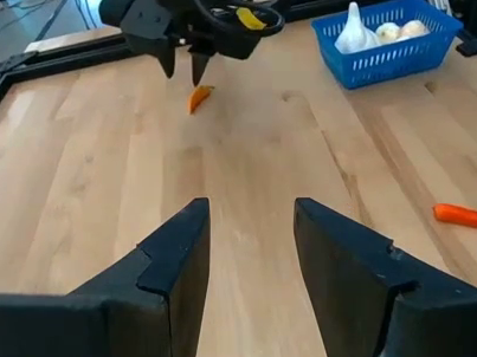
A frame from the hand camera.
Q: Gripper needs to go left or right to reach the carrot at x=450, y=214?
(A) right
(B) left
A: (A) right
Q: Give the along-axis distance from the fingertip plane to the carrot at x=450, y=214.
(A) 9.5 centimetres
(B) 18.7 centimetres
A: (B) 18.7 centimetres
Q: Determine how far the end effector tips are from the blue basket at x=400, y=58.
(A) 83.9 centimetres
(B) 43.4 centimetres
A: (B) 43.4 centimetres
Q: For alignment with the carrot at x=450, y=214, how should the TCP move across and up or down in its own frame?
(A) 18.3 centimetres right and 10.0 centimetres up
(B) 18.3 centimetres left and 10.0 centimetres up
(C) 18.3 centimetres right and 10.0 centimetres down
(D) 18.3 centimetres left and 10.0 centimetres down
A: (C) 18.3 centimetres right and 10.0 centimetres down
